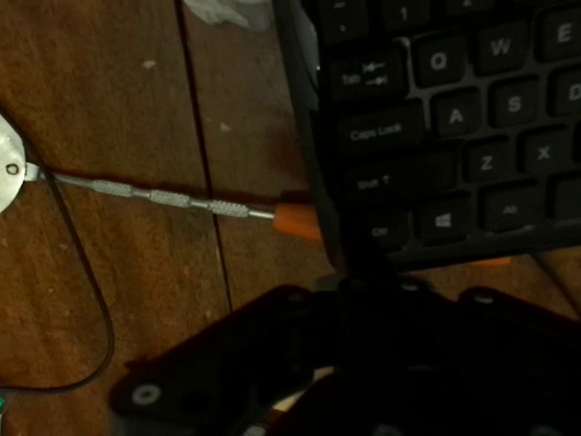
Prompt: what depth is pixel (207, 368) at
Give it in millimeters. Tell me briefly.
Response: Somewhere near 92 millimetres.

Prompt: If I'm looking through this camera, how far away is pixel (146, 412) in millimeters? Tell me briefly.
Response: Close to 80 millimetres.

Prompt: Which would the camera see as farther away: pixel (328, 268) or pixel (521, 232)? Tell me briefly.
Response: The farther one is pixel (328, 268).

Prompt: What's nearer the camera in this picture, pixel (26, 301) or pixel (160, 21)? Tell me briefly.
Response: Pixel (160, 21) is nearer.

Prompt: Looking at this photo, what's the depth of pixel (124, 214) in millimeters? Tell me briefly.
Response: Roughly 210 millimetres.

